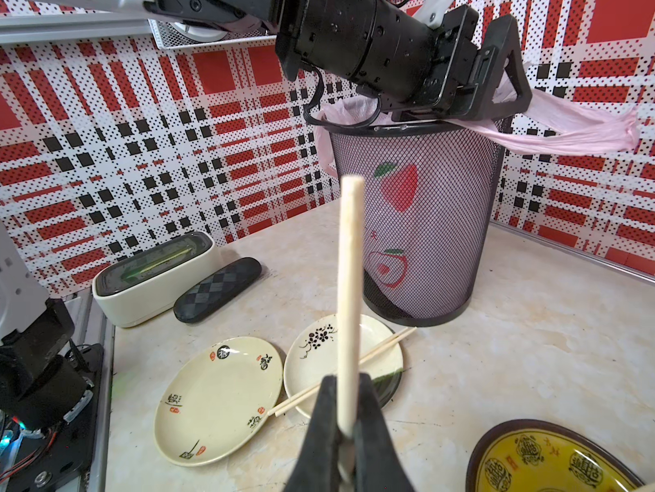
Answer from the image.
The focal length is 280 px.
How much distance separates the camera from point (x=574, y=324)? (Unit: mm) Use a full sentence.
Point (x=574, y=324) appears at a camera distance of 361 mm.
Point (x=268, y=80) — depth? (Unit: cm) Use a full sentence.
The camera is separated from point (x=268, y=80) by 66.1 cm.
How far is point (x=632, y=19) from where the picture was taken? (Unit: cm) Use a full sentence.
From the viewpoint of this photo, point (x=632, y=19) is 34.8 cm away.
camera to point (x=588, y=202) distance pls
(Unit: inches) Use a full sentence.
Point (x=588, y=202) has a depth from the camera of 18.9 in.
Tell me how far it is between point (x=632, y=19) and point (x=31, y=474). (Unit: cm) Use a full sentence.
A straight line from point (x=632, y=19) to point (x=31, y=474) would be 90.0 cm long.
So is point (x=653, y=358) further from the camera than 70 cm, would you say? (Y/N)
N
